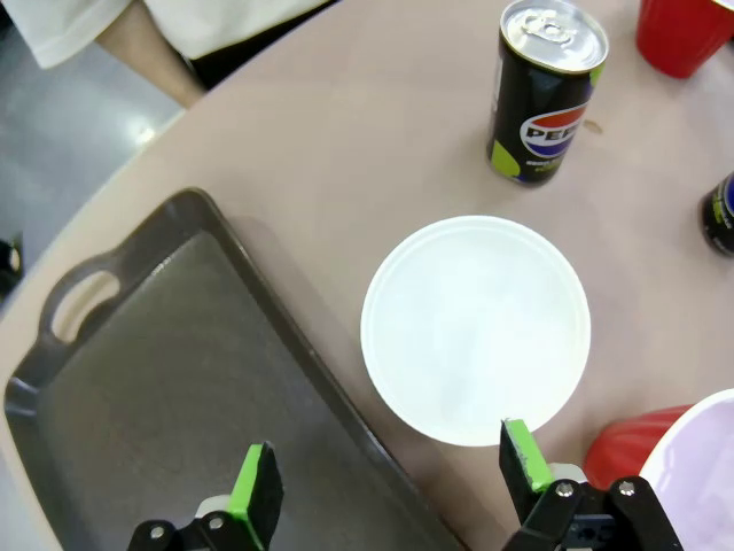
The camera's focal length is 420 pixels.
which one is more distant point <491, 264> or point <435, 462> Point <435, 462> is the more distant one.
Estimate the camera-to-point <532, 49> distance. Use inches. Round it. The depth is 6 inches.
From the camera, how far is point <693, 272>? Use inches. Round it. 9 inches.
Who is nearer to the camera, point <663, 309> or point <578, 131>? It looks like point <663, 309> is nearer.
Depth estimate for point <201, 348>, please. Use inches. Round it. It's roughly 10 inches from the lens.
